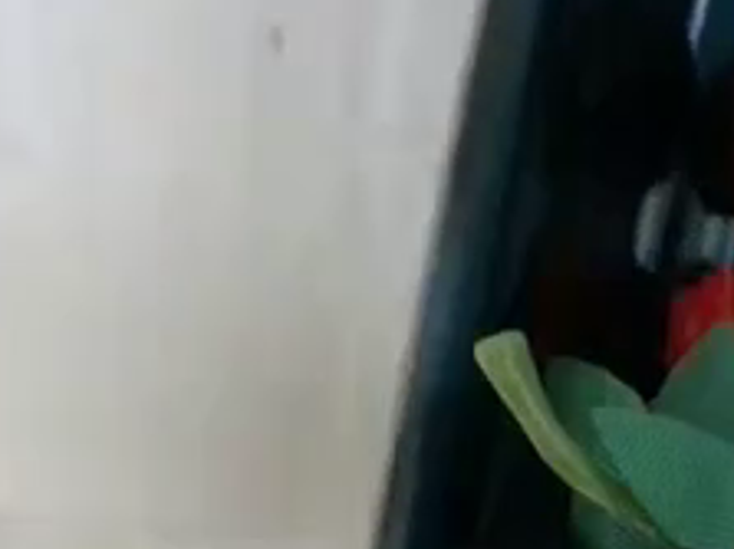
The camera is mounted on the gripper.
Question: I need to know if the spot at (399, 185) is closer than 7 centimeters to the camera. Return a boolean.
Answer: false

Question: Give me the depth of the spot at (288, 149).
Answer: 14.6 centimeters

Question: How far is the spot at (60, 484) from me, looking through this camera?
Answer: 15.3 centimeters

